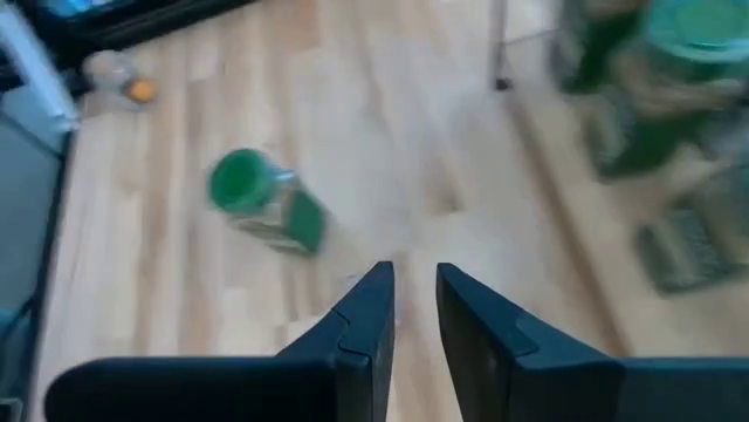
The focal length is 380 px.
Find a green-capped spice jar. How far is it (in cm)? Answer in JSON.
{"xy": [263, 199], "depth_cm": 23.3}
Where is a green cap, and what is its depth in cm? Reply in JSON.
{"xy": [240, 182], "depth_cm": 23.6}
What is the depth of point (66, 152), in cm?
44.1
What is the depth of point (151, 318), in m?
0.335
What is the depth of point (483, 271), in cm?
28.9
